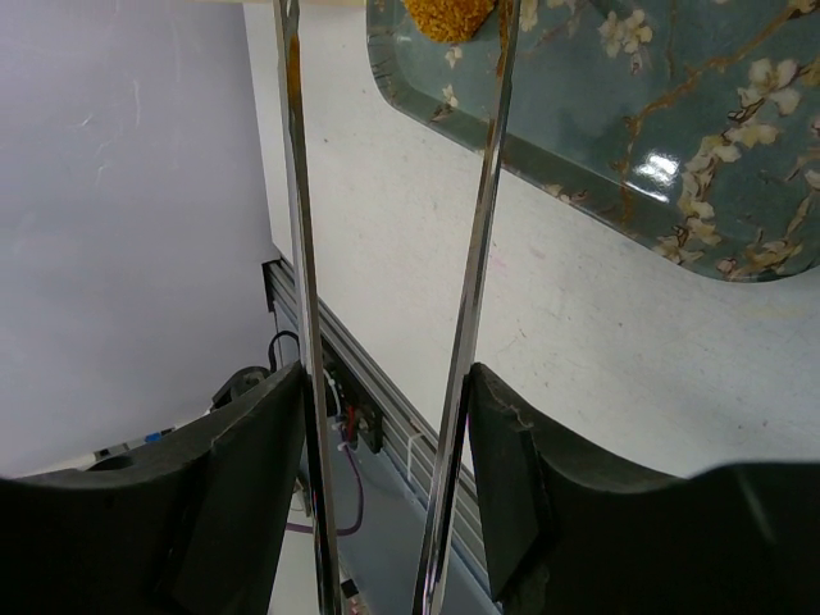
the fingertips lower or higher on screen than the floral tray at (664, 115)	lower
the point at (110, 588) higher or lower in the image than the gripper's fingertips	lower
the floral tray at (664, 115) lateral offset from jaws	103 millimeters to the right
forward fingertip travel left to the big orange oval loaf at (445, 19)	191 millimeters
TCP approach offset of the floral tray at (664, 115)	99 millimeters
